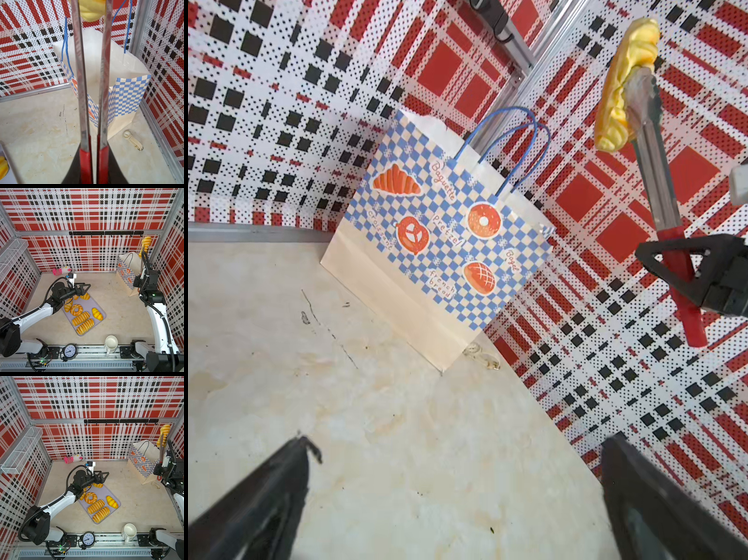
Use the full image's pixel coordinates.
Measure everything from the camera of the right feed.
What's the offset between my fingertips and the ridged loaf at x=627, y=82, per axis of my own frame (cm)? Round it.
Answer: 19 right / 11 up / 33 forward
At what distance from the camera does the paper bag at x=438, y=243 appear (cm)? Round it.
Answer: 46
How far laterally do the gripper fingers have to travel to be aligned with the paper bag at x=438, y=243 (cm)? Round it.
Answer: 2 left
